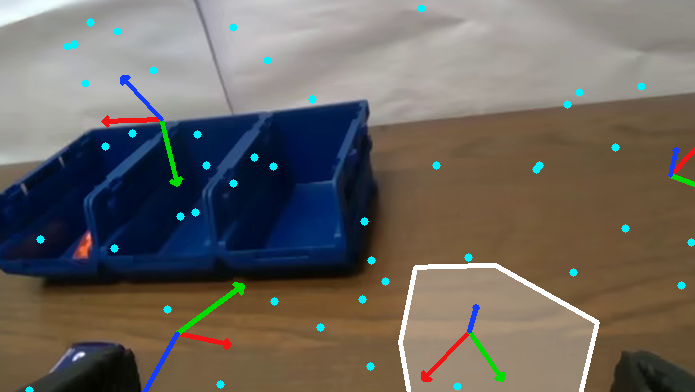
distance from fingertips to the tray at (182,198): 43.4 cm
